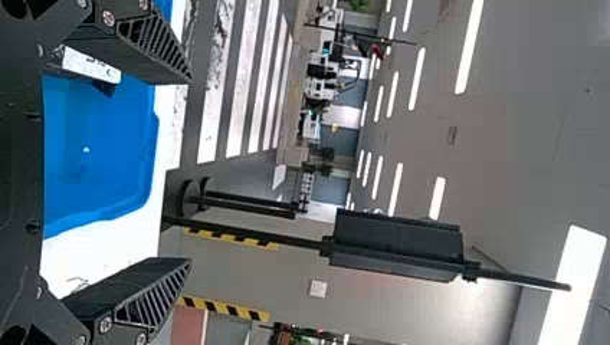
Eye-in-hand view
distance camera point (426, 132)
about 535cm
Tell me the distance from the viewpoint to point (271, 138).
about 578cm
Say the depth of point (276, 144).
about 665cm
